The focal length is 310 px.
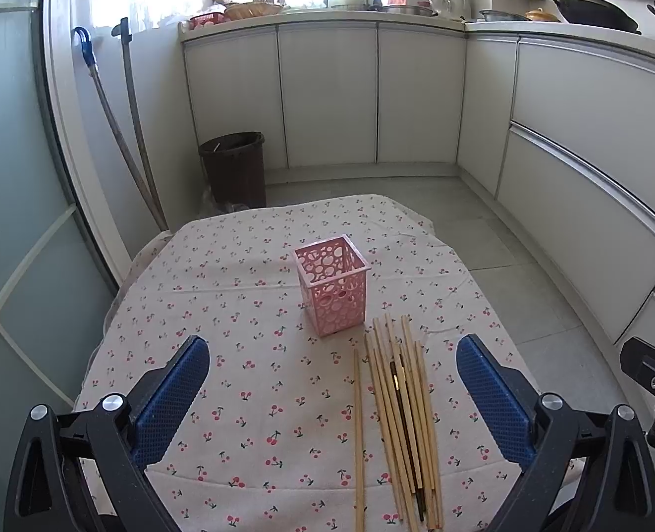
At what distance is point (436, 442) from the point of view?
0.882 feet

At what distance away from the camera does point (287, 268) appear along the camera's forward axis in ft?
1.65

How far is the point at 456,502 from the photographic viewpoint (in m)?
0.21

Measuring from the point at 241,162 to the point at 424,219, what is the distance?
666 mm

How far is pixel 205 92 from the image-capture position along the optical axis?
1046 mm

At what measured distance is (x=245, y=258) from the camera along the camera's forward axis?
20.58 inches

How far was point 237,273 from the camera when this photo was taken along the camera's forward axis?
0.50 metres

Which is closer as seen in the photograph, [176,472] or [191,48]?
[176,472]

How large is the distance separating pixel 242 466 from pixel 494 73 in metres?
1.29

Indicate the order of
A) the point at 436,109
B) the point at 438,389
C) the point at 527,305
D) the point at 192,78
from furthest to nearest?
the point at 436,109 > the point at 192,78 > the point at 527,305 > the point at 438,389

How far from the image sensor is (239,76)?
1.02 meters

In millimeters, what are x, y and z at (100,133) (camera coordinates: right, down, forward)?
(-544, -307, 525)

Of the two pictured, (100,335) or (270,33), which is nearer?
(100,335)

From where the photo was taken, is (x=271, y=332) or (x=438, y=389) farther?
(x=271, y=332)

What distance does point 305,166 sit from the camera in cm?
131.5

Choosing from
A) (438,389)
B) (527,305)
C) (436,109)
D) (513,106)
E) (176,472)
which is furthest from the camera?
(436,109)

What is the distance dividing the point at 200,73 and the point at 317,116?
538mm

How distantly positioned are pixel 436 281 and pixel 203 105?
116.2 centimetres

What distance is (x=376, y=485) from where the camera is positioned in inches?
9.50

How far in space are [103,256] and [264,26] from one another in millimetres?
1027

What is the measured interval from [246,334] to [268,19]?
1138 millimetres

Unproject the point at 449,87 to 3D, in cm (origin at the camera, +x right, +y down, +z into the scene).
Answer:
(52.9, -77.1, 108.8)

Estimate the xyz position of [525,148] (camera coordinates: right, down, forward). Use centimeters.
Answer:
(64.5, -37.9, 78.9)
